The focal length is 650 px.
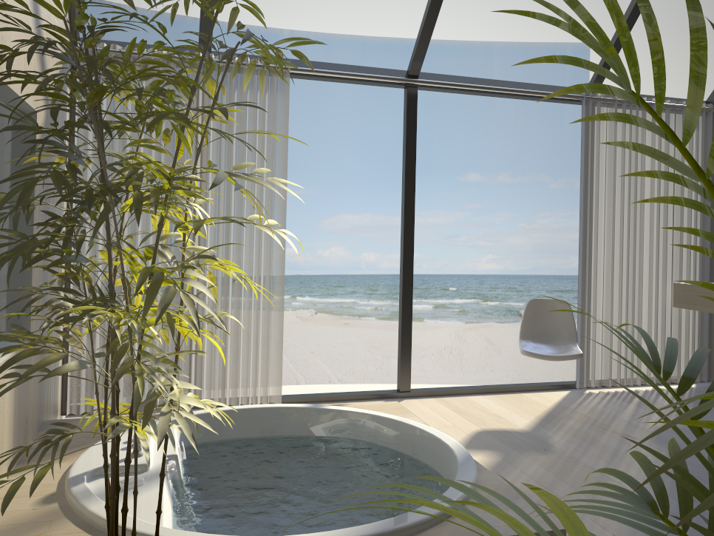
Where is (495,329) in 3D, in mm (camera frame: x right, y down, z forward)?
(3158, 1390, 14983)

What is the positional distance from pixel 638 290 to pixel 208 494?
338cm

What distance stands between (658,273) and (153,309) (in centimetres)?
434

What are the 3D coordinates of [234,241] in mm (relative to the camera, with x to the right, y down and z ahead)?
(-730, -160, 3913)

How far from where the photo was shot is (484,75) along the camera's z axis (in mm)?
14684

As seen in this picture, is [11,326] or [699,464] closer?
[11,326]

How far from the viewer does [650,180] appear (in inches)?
184

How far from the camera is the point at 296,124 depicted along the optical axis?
1433 cm

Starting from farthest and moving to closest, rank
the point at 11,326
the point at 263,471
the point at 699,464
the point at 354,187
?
the point at 354,187, the point at 699,464, the point at 263,471, the point at 11,326

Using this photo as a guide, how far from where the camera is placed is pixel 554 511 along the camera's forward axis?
0.46 m

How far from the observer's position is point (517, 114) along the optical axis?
14.7 meters

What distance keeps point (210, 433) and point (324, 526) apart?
1116 mm

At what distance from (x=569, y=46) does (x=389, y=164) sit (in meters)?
4.92

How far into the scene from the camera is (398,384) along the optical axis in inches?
172

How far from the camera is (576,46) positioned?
47.7 feet

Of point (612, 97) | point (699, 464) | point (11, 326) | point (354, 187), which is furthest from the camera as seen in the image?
point (354, 187)

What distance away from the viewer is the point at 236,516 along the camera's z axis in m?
2.48

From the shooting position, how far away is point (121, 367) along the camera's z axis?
48.2 inches

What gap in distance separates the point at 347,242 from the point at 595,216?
406 inches

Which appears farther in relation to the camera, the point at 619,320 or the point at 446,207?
the point at 446,207

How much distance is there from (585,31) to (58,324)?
120 cm

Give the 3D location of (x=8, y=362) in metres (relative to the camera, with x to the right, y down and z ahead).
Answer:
(-0.68, 0.18, 1.29)

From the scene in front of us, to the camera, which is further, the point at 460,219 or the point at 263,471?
the point at 460,219
